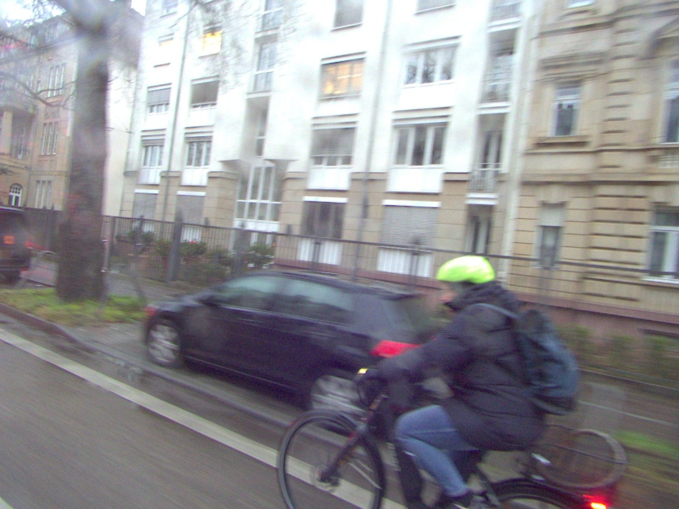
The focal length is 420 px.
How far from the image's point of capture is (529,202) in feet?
43.7

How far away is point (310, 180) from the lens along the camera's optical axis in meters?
17.9

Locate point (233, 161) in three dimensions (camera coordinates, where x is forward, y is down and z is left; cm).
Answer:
(1985, -423, 502)

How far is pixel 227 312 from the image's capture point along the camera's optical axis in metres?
4.77

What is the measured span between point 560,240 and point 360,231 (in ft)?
22.4

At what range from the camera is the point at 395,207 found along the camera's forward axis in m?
15.7

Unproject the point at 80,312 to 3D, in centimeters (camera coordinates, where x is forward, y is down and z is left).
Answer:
(713, 96, 443)

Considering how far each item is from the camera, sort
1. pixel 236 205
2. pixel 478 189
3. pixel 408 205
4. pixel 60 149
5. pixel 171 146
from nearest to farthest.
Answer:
pixel 478 189 < pixel 408 205 < pixel 236 205 < pixel 171 146 < pixel 60 149

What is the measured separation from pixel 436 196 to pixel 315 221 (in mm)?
5244

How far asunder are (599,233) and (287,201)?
11.7 metres

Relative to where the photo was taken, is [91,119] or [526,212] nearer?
[91,119]

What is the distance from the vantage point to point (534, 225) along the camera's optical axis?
13226mm

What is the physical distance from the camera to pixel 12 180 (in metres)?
29.9

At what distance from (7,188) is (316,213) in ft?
84.6

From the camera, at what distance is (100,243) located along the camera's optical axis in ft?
25.7

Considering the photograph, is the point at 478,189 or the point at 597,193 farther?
the point at 478,189

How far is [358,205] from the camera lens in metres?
16.5

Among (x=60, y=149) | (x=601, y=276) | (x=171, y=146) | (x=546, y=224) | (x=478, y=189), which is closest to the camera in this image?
(x=601, y=276)

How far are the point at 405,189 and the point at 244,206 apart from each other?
9.70 meters

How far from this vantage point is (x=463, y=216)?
564 inches

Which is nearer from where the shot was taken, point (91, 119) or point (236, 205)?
point (91, 119)

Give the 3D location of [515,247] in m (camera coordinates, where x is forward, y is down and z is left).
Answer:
(13.43, -0.23, -5.64)

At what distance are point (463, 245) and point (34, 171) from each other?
31.5 meters
